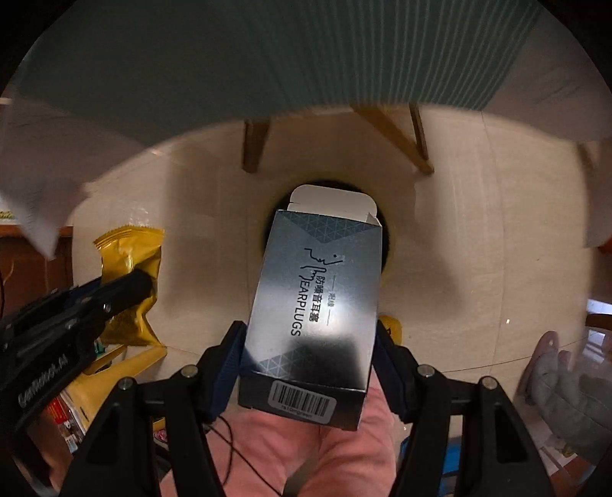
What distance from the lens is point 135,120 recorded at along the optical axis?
0.08m

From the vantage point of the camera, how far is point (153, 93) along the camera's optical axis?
0.215ft

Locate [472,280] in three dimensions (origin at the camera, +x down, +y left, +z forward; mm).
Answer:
(47, -472, 539)

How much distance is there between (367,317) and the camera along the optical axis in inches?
4.28

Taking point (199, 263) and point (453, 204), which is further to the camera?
point (199, 263)

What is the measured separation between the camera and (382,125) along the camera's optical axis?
0.31 m

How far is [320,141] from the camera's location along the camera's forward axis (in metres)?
0.60

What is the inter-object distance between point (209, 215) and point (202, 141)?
0.30m

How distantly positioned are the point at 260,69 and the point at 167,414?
0.413 feet

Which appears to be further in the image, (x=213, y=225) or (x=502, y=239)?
(x=213, y=225)

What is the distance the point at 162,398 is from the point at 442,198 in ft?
2.22

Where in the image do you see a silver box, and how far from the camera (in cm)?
[318,302], 11.0 cm

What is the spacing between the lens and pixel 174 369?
817 millimetres

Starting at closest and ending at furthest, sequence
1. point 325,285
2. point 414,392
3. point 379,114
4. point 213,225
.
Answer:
point 414,392 → point 325,285 → point 379,114 → point 213,225

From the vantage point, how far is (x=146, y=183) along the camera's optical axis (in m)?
0.80

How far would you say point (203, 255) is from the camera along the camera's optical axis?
0.73 m

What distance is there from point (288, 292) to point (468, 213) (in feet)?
2.08

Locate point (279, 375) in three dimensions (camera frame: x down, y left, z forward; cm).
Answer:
(4.9, 1.1, 9.3)
